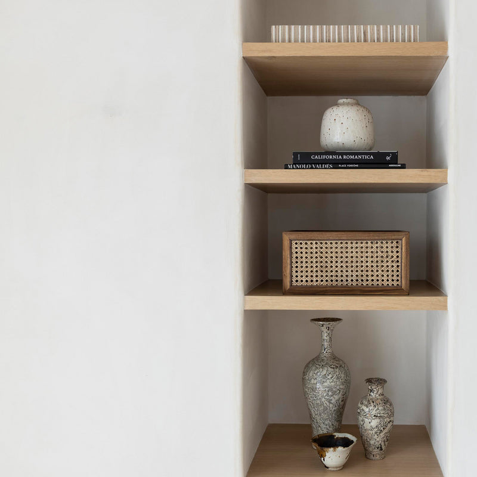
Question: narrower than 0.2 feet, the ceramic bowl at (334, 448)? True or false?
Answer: false

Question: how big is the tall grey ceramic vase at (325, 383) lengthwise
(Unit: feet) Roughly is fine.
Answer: 1 foot

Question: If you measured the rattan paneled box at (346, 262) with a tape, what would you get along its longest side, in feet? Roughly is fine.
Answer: 1 foot

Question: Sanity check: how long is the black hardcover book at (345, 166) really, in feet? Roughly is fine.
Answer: 1 foot

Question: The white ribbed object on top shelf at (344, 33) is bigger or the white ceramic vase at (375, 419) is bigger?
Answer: the white ribbed object on top shelf

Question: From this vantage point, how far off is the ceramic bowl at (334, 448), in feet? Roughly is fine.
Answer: 8 feet

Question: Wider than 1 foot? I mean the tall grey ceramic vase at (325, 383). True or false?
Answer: false

